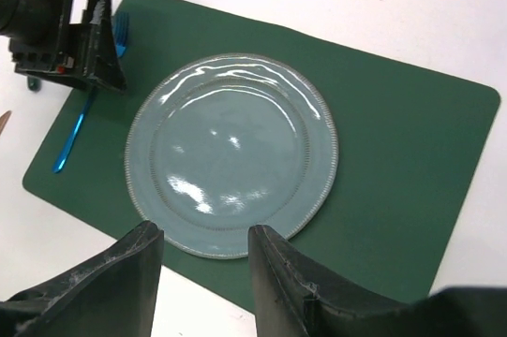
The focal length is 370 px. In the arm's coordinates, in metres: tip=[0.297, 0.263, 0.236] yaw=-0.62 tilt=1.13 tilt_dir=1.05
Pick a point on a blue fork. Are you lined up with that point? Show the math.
Blue fork: pixel (122, 19)
Where the gripper would land if lowered straight down: (257, 260)
Error right in the picture ≈ -0.162 m
Error up in the picture ≈ 0.303 m
Picture right, in the arm's axes = (cos(yaw), sin(yaw)) = (cos(-0.62), sin(-0.62)) = (0.814, -0.581)
Picture up, in the arm's axes = (-sin(yaw), cos(yaw)) = (0.581, 0.814)
Move = error right × picture right + error up × picture up = -0.162 × (0.814, -0.581) + 0.303 × (0.581, 0.814) = (0.044, 0.341) m
Target = tip + move = (0.297, 0.263) + (0.044, 0.341) = (0.341, 0.604) m
Distance to move = √(0.044² + 0.341²) = 0.344 m
Lined up (within 0.02 m)? 0.344 ≥ 0.02, so no
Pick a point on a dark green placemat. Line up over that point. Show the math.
Dark green placemat: pixel (413, 124)
Where the gripper would land if lowered straight down: (257, 260)
Error right in the picture ≈ 0.160 m
Error up in the picture ≈ 0.132 m
Picture right, in the arm's axes = (cos(yaw), sin(yaw)) = (cos(-0.62), sin(-0.62)) = (0.814, -0.581)
Picture up, in the arm's axes = (-sin(yaw), cos(yaw)) = (0.581, 0.814)
Move = error right × picture right + error up × picture up = 0.160 × (0.814, -0.581) + 0.132 × (0.581, 0.814) = (0.207, 0.014) m
Target = tip + move = (0.297, 0.263) + (0.207, 0.014) = (0.504, 0.277) m
Distance to move = √(0.207² + 0.014²) = 0.207 m
Lined up already (within 0.02 m)? 0.207 ≥ 0.02, so no
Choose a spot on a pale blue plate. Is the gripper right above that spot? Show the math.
Pale blue plate: pixel (232, 148)
Where the gripper would land if lowered straight down: (257, 260)
Error right in the picture ≈ -0.022 m
Error up in the picture ≈ 0.117 m
Picture right, in the arm's axes = (cos(yaw), sin(yaw)) = (cos(-0.62), sin(-0.62)) = (0.814, -0.581)
Picture up, in the arm's axes = (-sin(yaw), cos(yaw)) = (0.581, 0.814)
Move = error right × picture right + error up × picture up = -0.022 × (0.814, -0.581) + 0.117 × (0.581, 0.814) = (0.050, 0.108) m
Target = tip + move = (0.297, 0.263) + (0.050, 0.108) = (0.347, 0.371) m
Distance to move = √(0.050² + 0.108²) = 0.119 m
Lined up (within 0.02 m)? 0.119 ≥ 0.02, so no
